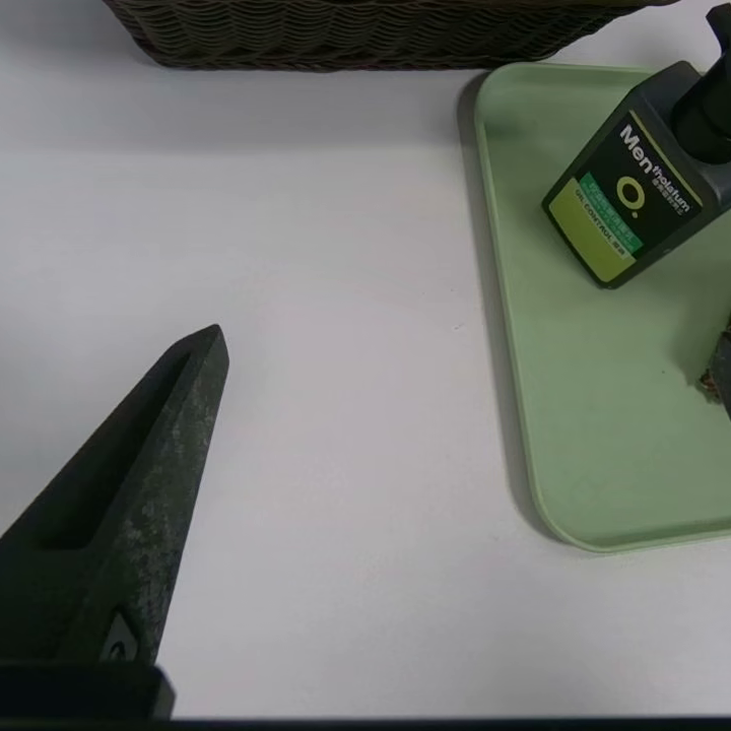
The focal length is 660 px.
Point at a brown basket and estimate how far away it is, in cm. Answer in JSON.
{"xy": [199, 34], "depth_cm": 30.1}
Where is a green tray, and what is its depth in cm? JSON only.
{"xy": [637, 465], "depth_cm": 33.1}
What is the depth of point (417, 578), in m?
0.29
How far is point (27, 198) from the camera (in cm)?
30.3
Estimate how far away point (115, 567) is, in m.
0.07
